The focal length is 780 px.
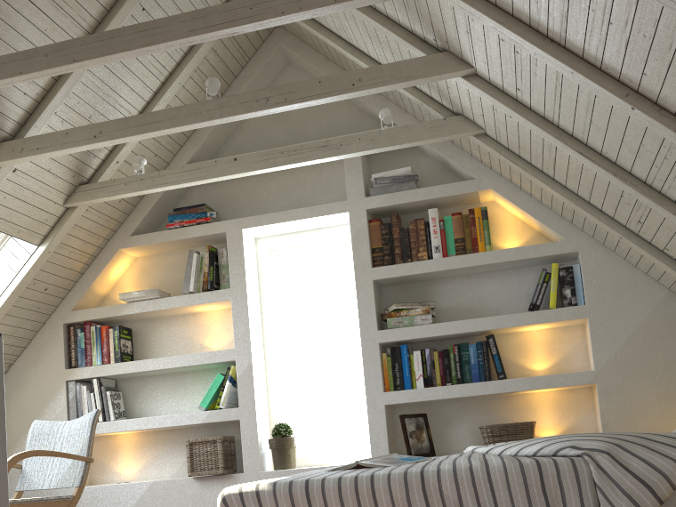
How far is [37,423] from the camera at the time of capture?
351 cm

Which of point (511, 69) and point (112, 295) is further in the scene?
point (112, 295)

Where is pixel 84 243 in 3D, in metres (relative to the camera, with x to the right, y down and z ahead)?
(-1.40, -0.05, 4.35)

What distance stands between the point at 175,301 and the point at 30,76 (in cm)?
180

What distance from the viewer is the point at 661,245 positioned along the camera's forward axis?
10.7 ft

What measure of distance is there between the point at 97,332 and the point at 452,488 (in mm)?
2982

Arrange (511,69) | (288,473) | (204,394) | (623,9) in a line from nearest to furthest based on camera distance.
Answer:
(623,9), (511,69), (288,473), (204,394)

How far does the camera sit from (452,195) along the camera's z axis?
410cm

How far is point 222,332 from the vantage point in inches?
175

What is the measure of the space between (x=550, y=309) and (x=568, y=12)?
202 centimetres

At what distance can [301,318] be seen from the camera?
4526mm

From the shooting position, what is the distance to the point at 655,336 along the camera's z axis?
3.70m

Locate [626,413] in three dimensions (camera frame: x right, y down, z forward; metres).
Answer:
(1.37, 0.76, 3.65)

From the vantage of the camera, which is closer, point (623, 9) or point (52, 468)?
point (623, 9)

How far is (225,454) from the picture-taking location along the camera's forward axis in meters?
4.11

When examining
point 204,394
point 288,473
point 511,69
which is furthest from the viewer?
point 204,394

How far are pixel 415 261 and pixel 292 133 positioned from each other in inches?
44.3

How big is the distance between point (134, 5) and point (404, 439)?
233 cm

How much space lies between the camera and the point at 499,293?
13.5ft

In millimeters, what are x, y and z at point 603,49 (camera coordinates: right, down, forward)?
(718, -545, 2215)

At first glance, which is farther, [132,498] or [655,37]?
[132,498]

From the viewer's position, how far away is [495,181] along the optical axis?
4.06m

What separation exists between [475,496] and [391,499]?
0.22 meters
